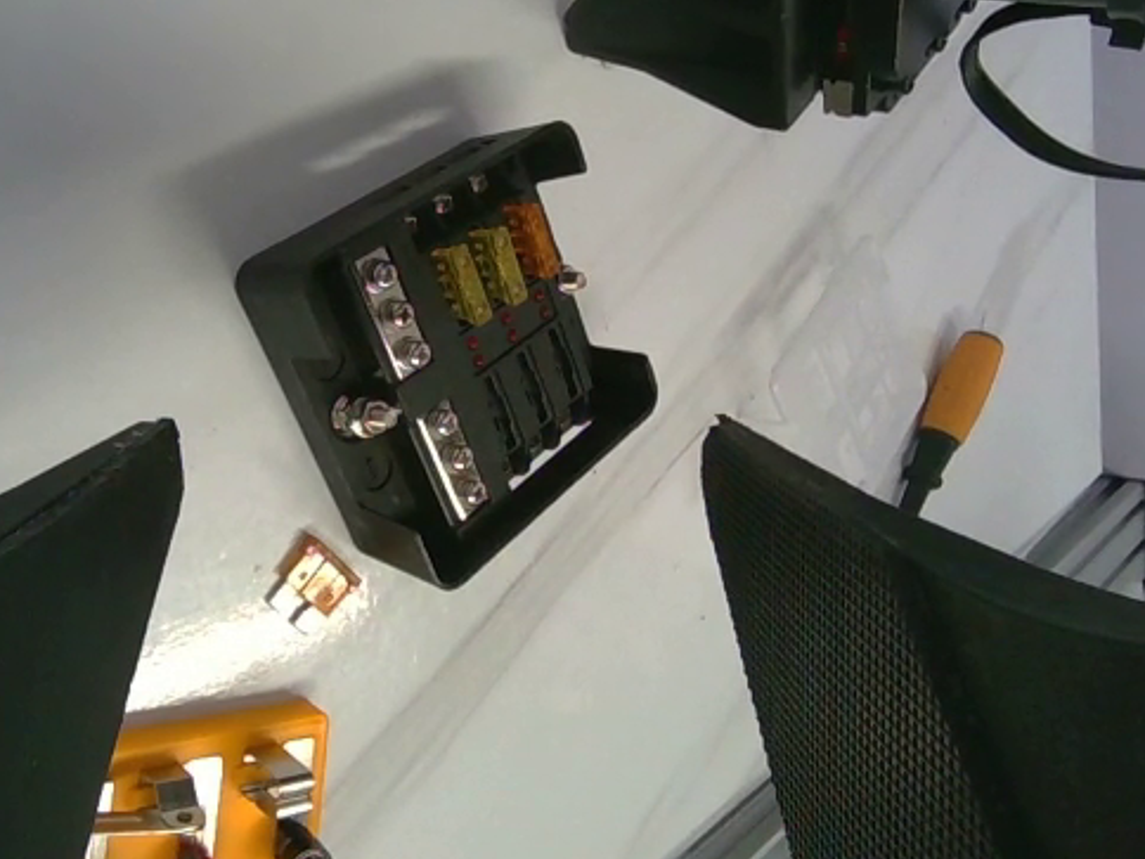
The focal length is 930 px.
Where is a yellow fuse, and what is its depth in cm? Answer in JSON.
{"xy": [490, 244], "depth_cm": 21.9}
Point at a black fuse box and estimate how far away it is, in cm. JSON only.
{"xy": [453, 398], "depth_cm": 22.1}
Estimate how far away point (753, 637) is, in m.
0.127
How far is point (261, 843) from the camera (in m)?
0.211
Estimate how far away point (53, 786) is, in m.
0.105
